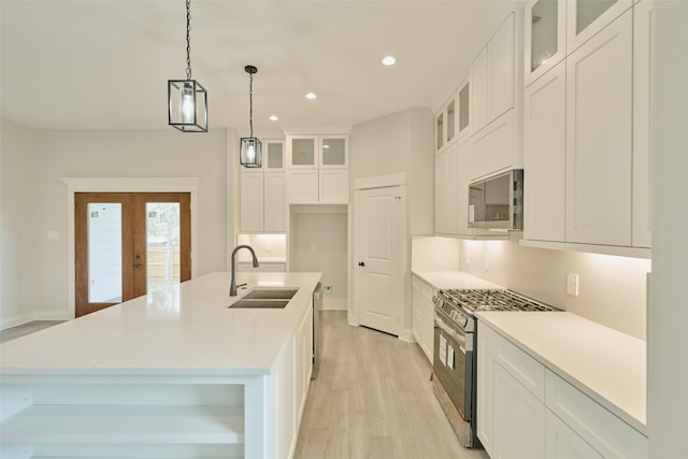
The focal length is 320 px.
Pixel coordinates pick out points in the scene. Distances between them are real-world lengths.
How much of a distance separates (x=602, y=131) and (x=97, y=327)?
2.54 metres

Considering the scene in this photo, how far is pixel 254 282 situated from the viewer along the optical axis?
2.97 metres

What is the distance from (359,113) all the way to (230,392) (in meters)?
3.78

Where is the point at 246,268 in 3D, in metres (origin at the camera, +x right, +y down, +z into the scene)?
(-1.54, 0.61, 4.98)

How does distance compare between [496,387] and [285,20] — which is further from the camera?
[285,20]

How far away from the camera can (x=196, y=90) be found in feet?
6.03

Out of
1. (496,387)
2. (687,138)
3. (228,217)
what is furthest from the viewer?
(228,217)

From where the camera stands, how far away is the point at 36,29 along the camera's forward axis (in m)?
2.51

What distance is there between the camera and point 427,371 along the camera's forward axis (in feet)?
10.5

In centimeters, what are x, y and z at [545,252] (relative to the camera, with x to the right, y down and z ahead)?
(144, 16, 224)

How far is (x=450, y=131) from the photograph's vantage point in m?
3.46

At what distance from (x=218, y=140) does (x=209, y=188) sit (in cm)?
80

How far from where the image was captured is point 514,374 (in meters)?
1.59

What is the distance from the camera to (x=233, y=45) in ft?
8.91

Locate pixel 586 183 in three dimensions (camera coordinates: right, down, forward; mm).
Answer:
(1125, -214, 1462)

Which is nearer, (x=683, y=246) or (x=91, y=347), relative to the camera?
(x=683, y=246)

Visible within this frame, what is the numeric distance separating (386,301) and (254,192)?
2721 millimetres

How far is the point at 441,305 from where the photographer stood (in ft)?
8.35

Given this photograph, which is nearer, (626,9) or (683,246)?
(683,246)

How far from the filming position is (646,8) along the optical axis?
1.14 m

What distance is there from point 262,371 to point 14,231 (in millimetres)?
5788

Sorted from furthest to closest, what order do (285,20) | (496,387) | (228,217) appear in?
(228,217)
(285,20)
(496,387)

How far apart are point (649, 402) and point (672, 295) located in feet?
0.65
